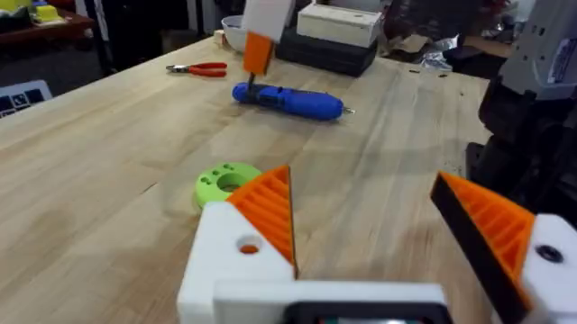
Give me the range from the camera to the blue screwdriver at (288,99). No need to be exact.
58 centimeters

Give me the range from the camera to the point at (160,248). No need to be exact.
34 centimeters

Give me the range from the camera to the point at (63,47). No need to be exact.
320 centimeters

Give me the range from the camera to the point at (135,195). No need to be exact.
40 centimeters

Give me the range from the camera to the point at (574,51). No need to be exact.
32 centimeters

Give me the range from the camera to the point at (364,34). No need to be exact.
76 centimeters

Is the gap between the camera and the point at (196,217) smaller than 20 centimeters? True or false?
false

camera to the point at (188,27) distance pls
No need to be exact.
242 centimeters

